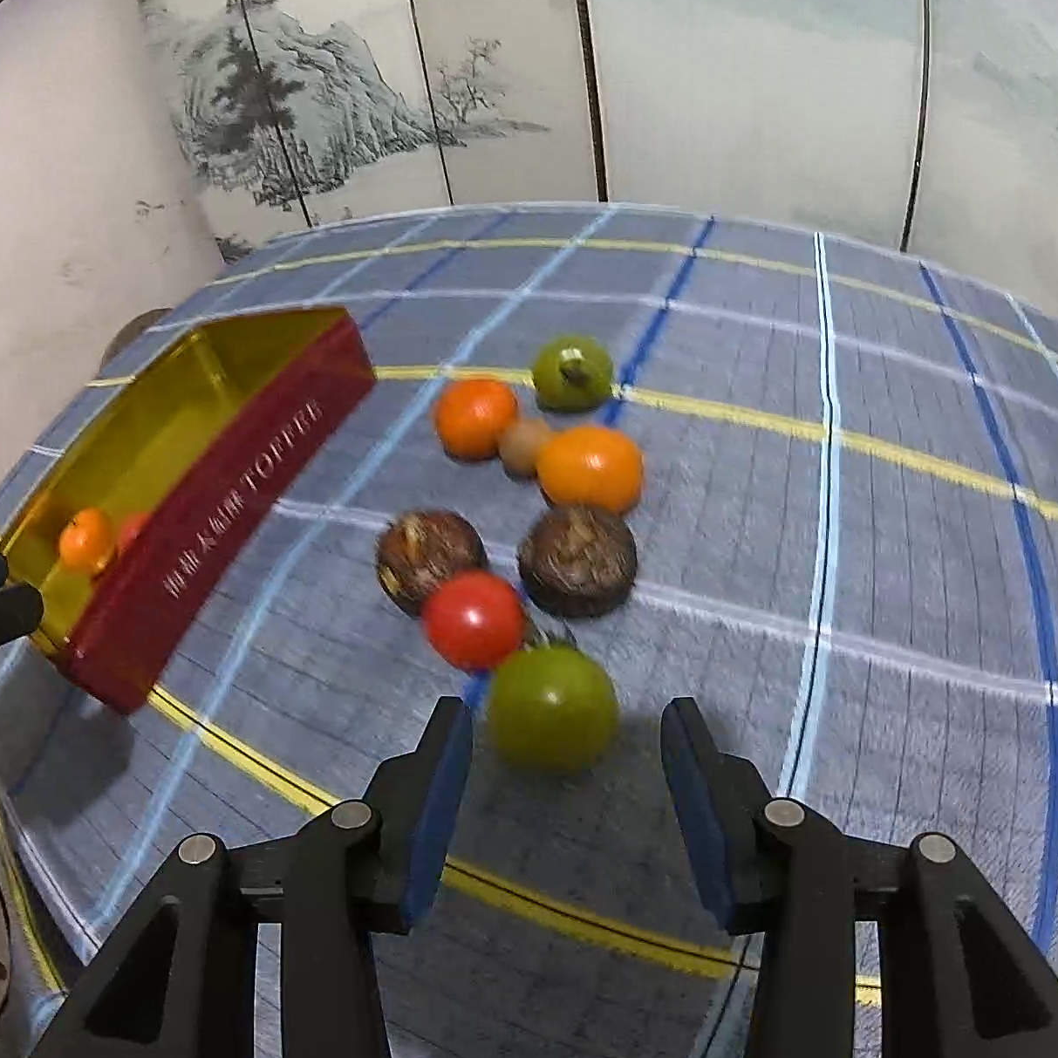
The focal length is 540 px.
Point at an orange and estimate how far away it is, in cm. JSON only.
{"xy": [590, 467], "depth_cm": 18.7}
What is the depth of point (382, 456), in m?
0.245
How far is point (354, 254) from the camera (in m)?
0.465
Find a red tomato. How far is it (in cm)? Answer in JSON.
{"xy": [473, 618], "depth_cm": 15.6}
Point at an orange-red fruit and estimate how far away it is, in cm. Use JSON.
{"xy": [477, 415], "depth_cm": 21.5}
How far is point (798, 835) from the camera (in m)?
0.068
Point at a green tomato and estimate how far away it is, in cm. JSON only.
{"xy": [553, 707], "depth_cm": 9.4}
